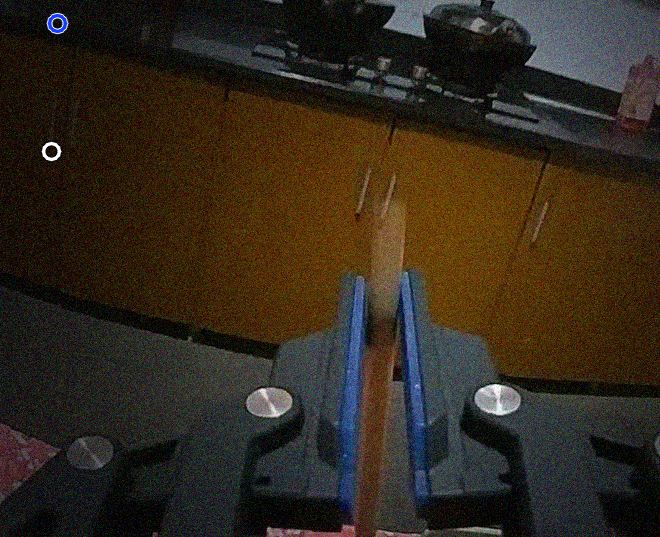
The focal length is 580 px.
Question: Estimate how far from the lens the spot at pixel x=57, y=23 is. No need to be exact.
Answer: 4 feet

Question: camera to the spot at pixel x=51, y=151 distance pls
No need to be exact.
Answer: 4 feet

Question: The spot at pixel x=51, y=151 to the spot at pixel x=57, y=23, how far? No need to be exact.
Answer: 1 foot

